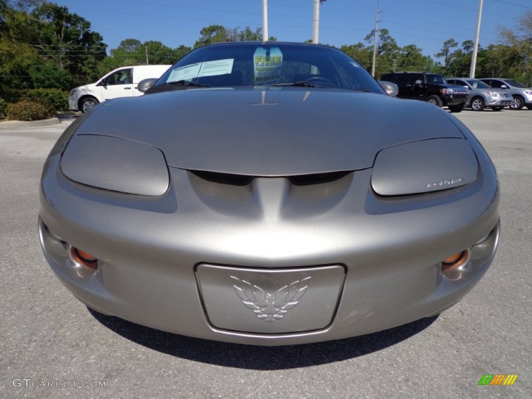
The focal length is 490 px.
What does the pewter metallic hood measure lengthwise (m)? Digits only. 1.63
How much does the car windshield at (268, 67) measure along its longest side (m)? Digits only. 1.36
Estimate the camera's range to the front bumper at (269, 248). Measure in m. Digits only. 1.63
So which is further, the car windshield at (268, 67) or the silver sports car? car windshield
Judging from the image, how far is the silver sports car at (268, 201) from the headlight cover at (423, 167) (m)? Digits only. 0.65
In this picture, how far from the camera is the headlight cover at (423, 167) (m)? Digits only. 1.91
